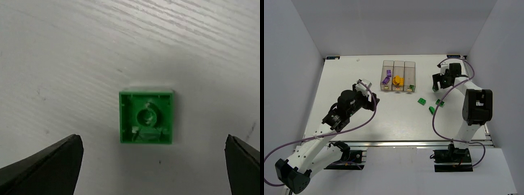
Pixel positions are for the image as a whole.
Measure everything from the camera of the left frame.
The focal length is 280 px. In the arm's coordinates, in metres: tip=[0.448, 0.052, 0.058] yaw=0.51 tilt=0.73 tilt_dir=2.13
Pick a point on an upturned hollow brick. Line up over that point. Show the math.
Upturned hollow brick: at (145, 118)
Going straight down, the gripper lands at: (157, 132)
Offset right in the picture ≈ -0.007 m
Offset up in the picture ≈ 0.008 m
Picture right, in the arm's axes = (cos(yaw), sin(yaw)) = (cos(0.51), sin(0.51)) = (0.873, 0.488)
Picture up, in the arm's axes = (-sin(yaw), cos(yaw)) = (-0.488, 0.873)
Move = offset right · picture right + offset up · picture up = -0.007 · (0.873, 0.488) + 0.008 · (-0.488, 0.873) = (-0.010, 0.004) m
Goal = tip + move = (0.448, 0.052) + (-0.010, 0.004) = (0.438, 0.056) m
Distance to move = √((-0.010)² + 0.004²) = 0.011 m
Already lined up (within 0.02 m)? 0.011 < 0.02, so yes
